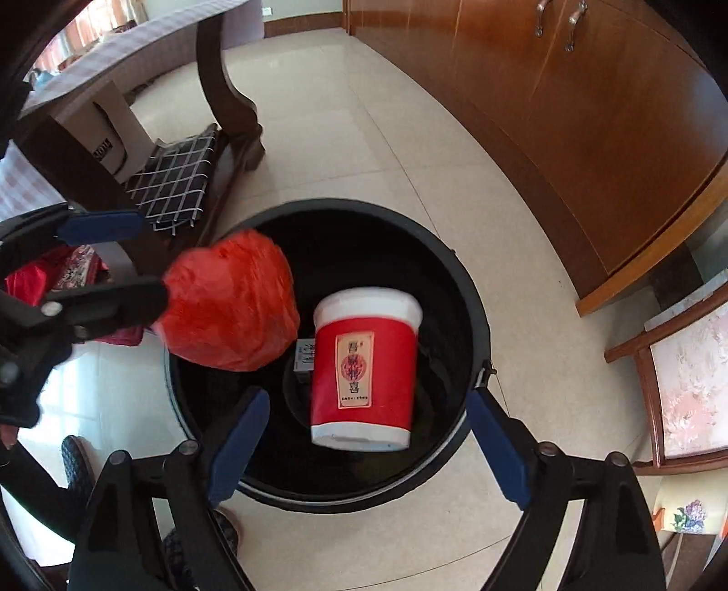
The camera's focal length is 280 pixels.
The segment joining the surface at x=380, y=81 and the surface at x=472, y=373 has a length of 1.16 m.
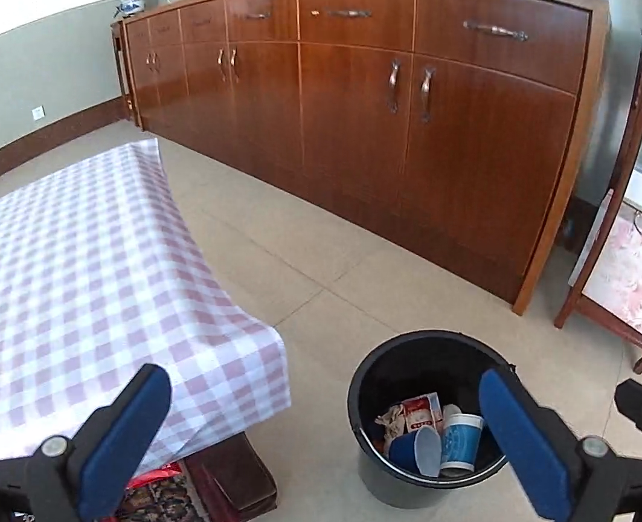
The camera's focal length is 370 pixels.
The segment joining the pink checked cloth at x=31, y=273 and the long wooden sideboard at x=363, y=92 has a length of 0.85 m.
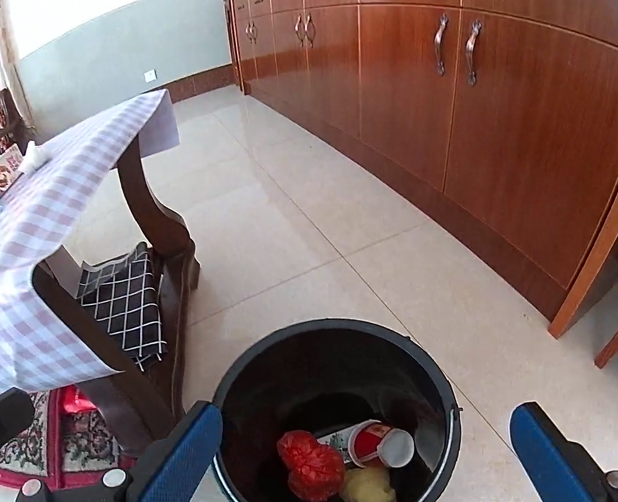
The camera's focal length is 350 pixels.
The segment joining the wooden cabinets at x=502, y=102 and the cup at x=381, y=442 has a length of 0.60 m.
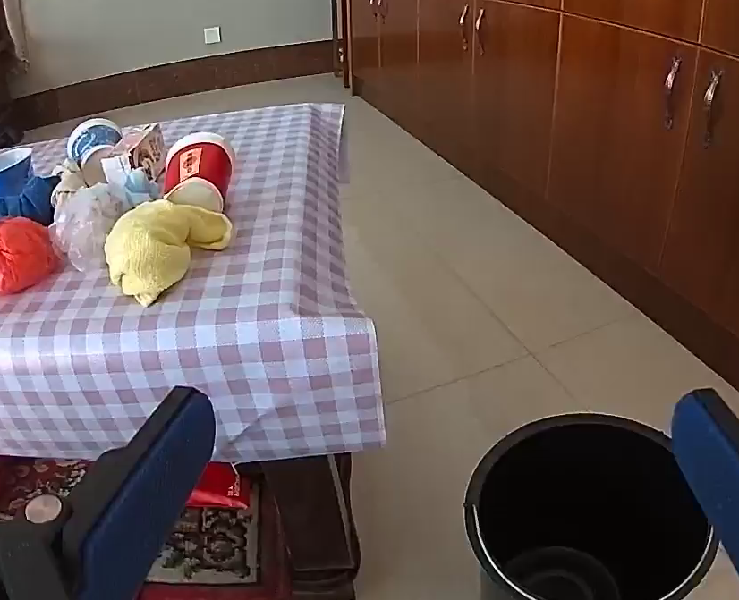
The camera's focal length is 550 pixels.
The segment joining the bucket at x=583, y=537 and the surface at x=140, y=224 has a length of 0.62 m.
